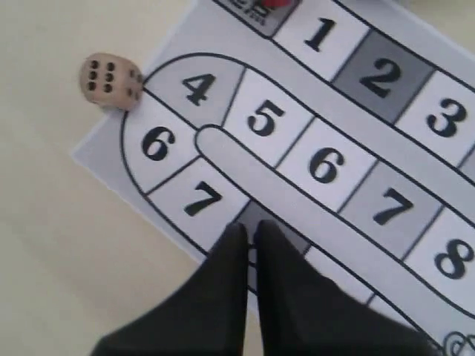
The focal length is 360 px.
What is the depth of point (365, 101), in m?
0.233
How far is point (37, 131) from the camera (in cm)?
24.7
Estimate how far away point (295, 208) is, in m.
0.231
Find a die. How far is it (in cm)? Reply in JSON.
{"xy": [111, 79], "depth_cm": 22.1}
